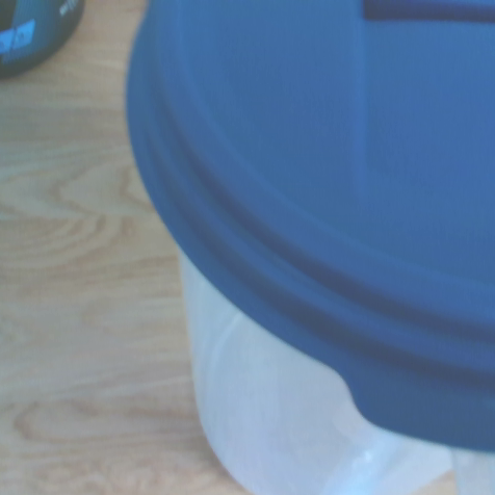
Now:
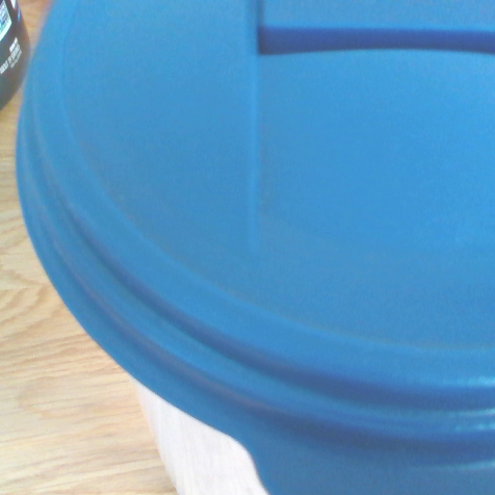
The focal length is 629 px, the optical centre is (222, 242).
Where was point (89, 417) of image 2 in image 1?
[147, 335]
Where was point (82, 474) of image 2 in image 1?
[141, 384]
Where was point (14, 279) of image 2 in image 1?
[73, 208]
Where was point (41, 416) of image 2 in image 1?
[102, 332]
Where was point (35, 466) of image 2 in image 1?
[98, 375]
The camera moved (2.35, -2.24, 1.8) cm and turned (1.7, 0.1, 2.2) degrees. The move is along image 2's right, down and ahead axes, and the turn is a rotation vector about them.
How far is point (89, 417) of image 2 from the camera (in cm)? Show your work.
Same point in image 1: (147, 335)
Lens distortion: small
Corrected for the turn = (147, 335) rotated by (-1.7, -0.1, -2.2) degrees = (150, 357)
Disparity in x = 150 - 89 = 61 px
Pixels from centre = 150 - 222 = -72 px
Depth = (focal length * move right - pixels from centre * move ahead) / disparity = (629 * 2.35 - (-72) * 1.8) / 61 = (1478.15 - (-129.6)) / 61 = 1607.75 / 61 = 26.4 cm
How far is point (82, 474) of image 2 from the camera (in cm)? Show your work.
Same point in image 1: (141, 384)
Lens distortion: small
Corrected for the turn = (141, 384) rotated by (-1.7, -0.1, -2.2) degrees = (145, 407)
Disparity in y = 407 - 474 = -67 px
Pixels from centre = 407 - 242 = 165 px
Depth = (focal length * move down - pixels from centre * move ahead) / disparity = (629 * (-2.24) - 165 * 1.8) / (-67) = (-1408.96 - 297) / (-67) = -1705.96 / (-67) = 25.5 cm
